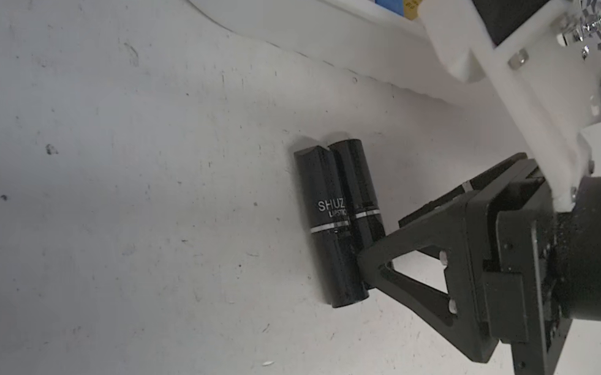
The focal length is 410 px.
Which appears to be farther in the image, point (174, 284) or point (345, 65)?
point (345, 65)

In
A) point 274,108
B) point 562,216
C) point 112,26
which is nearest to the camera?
point 562,216

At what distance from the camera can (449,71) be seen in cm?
15.1

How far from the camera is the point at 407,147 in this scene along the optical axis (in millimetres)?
281

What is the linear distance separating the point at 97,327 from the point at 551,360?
0.173 m

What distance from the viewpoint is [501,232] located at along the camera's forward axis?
124 mm

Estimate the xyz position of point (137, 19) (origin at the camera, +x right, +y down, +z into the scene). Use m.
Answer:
(-0.063, -0.063, 0.218)

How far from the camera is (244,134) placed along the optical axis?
0.747ft

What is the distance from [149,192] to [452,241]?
0.420 ft

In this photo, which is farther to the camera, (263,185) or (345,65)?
(345,65)

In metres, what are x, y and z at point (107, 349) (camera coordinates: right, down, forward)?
(-0.071, 0.060, 0.179)

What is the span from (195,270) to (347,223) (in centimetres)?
7.5

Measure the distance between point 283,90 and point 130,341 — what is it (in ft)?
0.447

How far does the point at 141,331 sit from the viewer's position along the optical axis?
7.28 inches

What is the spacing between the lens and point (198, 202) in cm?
20.9

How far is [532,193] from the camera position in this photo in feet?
0.464

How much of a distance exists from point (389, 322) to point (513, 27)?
0.551 ft

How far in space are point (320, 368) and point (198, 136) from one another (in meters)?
0.121

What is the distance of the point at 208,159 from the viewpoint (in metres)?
0.216

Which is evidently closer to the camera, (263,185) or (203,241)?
(203,241)

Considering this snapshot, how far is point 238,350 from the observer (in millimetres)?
198

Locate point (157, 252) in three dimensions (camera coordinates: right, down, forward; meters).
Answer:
(-0.056, 0.028, 0.196)

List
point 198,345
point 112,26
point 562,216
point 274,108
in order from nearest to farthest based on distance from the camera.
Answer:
1. point 562,216
2. point 198,345
3. point 112,26
4. point 274,108
